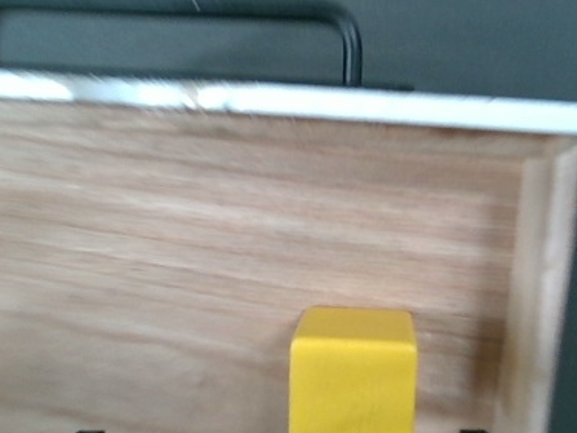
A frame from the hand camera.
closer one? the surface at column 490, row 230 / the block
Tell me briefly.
I'd say the block.
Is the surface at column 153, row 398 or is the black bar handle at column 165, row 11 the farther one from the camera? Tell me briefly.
Looks like the surface at column 153, row 398.
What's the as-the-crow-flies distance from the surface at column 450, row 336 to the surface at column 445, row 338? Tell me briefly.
That's roughly 0.002 m.
